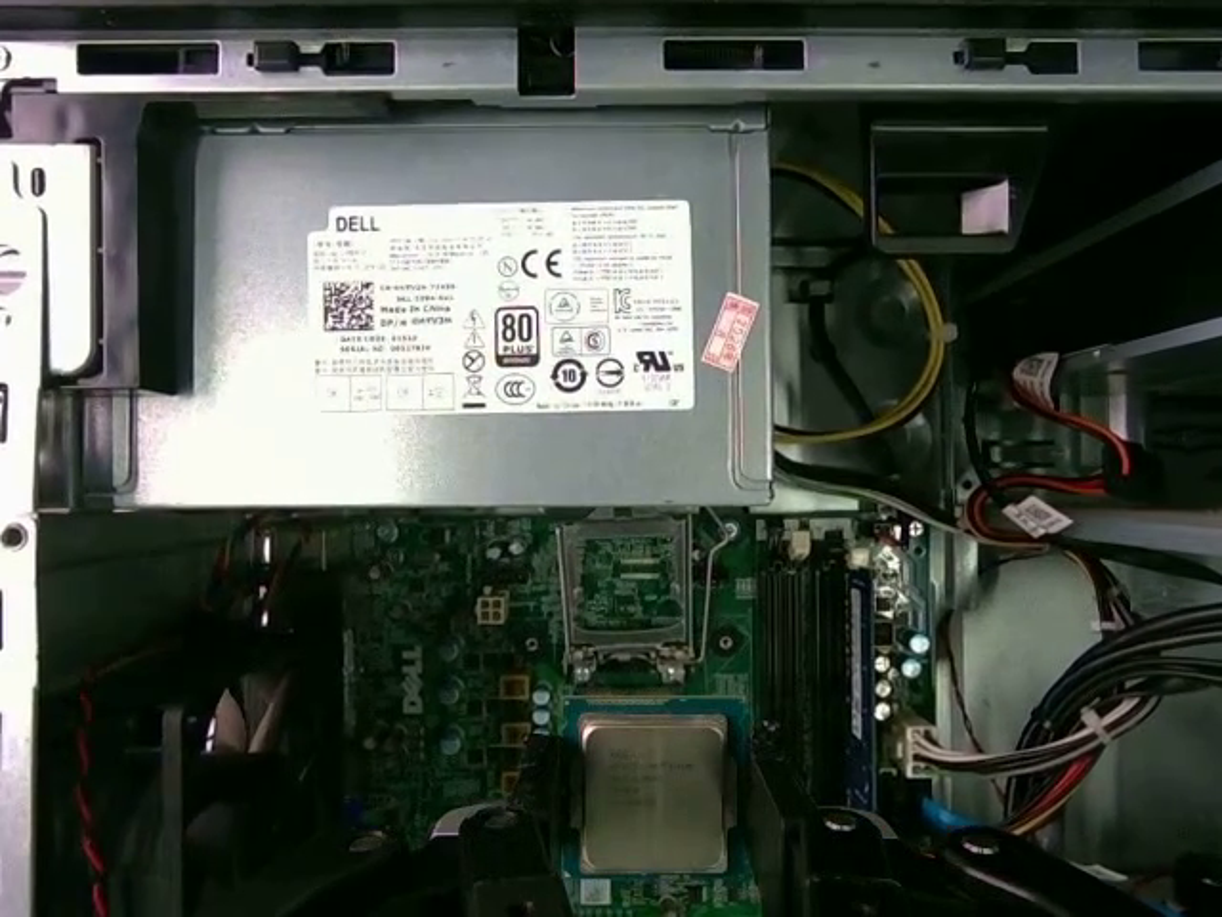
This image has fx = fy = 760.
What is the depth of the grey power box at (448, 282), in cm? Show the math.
Physical span: about 7.9 cm
Edges: (448, 115), (448, 505)
Apparent span = 505 - 115 = 390 px
Distance = focal length * physical span / apparent span = 760 * 7.9 / 390 = 15.4 cm
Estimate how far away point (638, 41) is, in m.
0.143
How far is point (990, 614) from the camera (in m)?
0.307
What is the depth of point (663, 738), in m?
0.154
